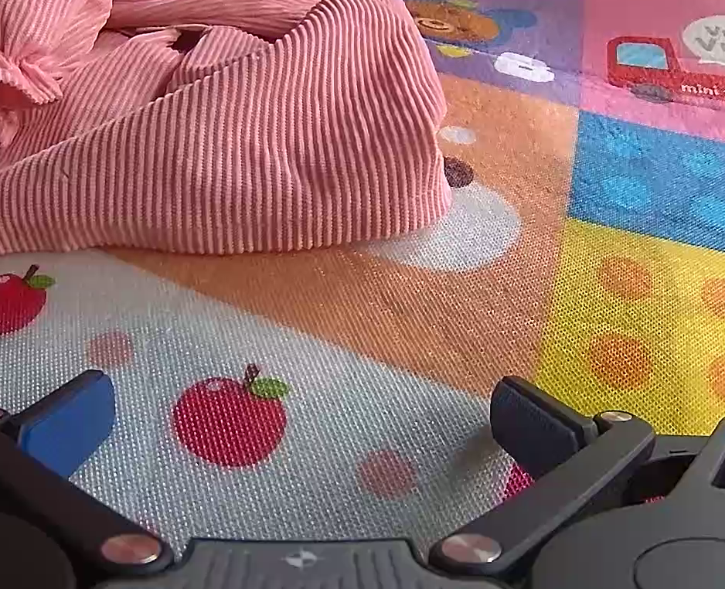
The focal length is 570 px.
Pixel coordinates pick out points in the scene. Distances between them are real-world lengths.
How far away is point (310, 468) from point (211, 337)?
0.052 metres

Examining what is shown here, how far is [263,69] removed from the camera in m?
0.195

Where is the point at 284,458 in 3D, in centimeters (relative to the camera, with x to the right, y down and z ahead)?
(-1.9, 4.2, 14.3)

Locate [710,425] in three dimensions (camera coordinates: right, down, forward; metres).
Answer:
(0.106, 0.041, 0.149)

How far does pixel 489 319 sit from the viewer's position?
0.600 ft

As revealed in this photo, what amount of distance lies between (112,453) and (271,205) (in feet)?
0.306

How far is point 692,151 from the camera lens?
260 mm

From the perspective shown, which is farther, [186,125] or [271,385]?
[186,125]

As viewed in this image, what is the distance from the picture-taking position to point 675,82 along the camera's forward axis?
1.028ft

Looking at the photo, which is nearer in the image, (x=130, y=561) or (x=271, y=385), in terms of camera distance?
(x=130, y=561)

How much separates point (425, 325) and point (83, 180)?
12.4 cm

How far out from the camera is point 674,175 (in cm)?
24.6

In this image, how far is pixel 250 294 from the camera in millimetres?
182

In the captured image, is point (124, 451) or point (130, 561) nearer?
point (130, 561)

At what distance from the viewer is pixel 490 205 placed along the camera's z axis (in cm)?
22.5

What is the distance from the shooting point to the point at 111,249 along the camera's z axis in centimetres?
18.9

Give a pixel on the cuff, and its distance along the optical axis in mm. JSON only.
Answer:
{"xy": [1, 85], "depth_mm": 187}

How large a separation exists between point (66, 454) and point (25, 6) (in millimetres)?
196
